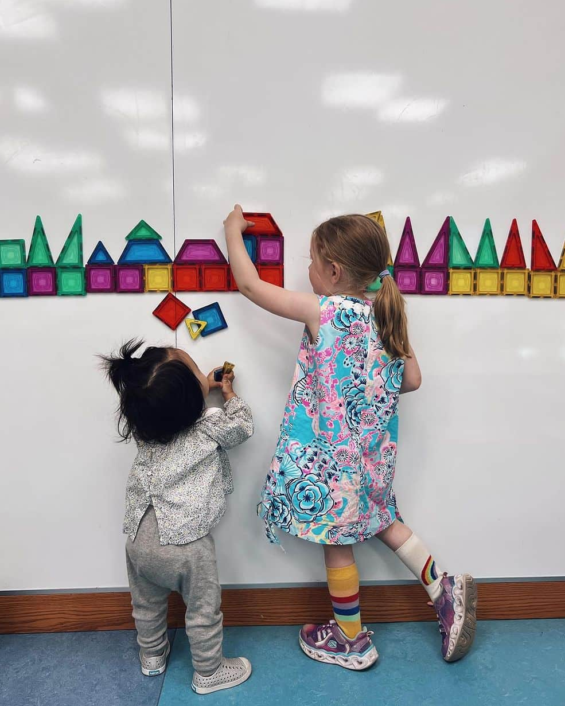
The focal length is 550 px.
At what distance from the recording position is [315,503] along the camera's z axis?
1266 millimetres

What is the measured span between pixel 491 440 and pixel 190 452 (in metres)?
0.79

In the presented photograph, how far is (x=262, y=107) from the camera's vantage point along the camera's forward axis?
135 centimetres

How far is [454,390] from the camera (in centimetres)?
143

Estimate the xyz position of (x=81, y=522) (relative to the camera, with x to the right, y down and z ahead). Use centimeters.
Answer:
(-52, 44, 143)

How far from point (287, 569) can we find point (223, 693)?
0.32 meters

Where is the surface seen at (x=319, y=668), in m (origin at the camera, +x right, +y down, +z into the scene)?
(0.09, 0.74, 1.29)

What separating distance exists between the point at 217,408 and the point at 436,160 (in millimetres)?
827

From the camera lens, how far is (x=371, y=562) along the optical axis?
1.45 m

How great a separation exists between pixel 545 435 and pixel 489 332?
12.6 inches

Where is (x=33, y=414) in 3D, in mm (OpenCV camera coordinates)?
(-634, 158, 1408)

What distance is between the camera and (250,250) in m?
1.38

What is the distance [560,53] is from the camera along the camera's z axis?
1.37 meters

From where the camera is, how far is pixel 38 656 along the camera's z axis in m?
1.35

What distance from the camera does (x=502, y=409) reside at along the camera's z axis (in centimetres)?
144

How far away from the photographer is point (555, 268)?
141cm

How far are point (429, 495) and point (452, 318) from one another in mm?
471

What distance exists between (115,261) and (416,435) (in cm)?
89
